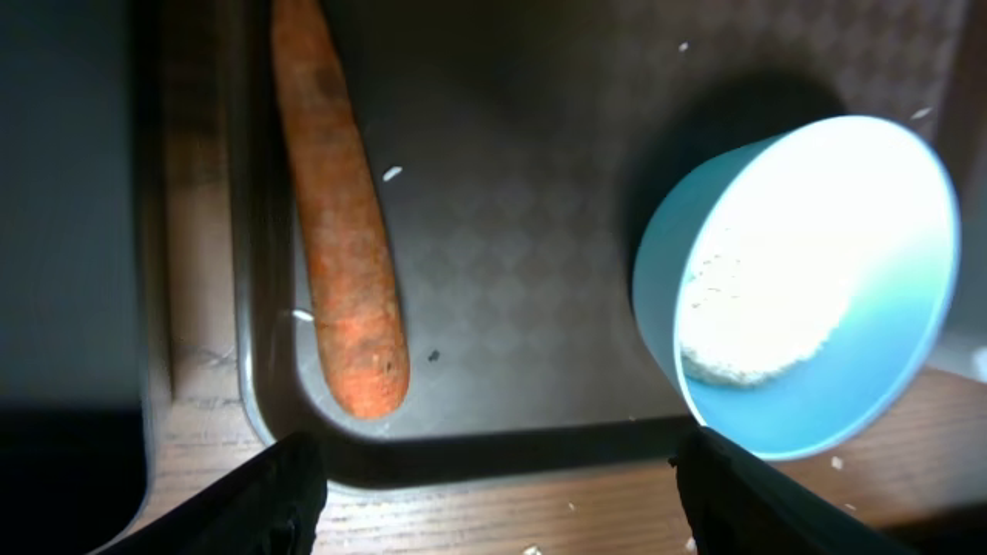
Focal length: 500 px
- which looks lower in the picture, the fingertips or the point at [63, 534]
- The point at [63, 534]
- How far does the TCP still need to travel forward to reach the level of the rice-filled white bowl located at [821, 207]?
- 11.7 cm
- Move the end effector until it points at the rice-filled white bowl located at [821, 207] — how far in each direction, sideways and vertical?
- Right by 12.7 cm and up by 1.2 cm
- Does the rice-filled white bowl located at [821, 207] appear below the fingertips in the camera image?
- No
